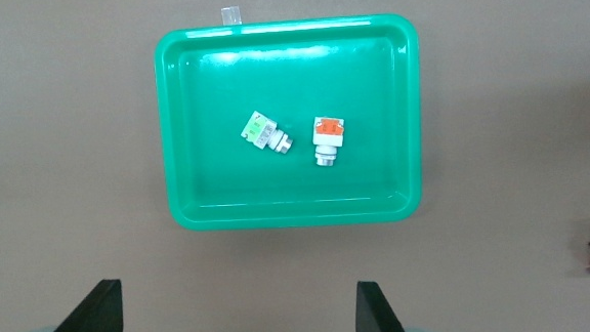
Prompt: width of the green tray?
Response: about 32.8 centimeters

Prompt: Say the depth of the green tray.
Response: about 52.2 centimeters

